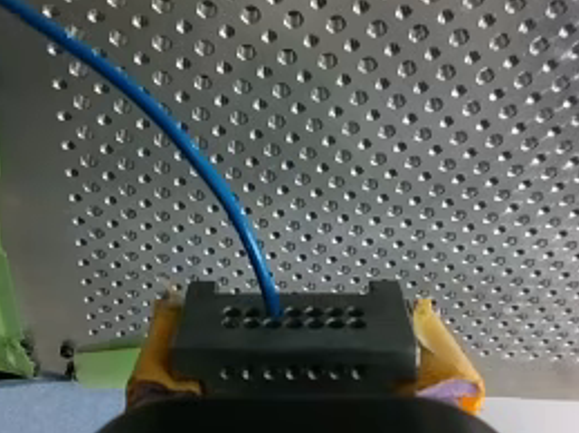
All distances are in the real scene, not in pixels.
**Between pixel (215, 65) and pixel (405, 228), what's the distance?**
approximately 0.163 m

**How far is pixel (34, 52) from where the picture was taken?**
approximately 0.323 m

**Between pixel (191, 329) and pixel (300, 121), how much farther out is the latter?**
approximately 0.244 m

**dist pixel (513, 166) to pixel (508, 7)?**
approximately 0.104 m

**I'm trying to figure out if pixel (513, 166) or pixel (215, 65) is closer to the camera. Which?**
pixel (215, 65)

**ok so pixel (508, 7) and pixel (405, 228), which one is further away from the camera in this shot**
pixel (405, 228)

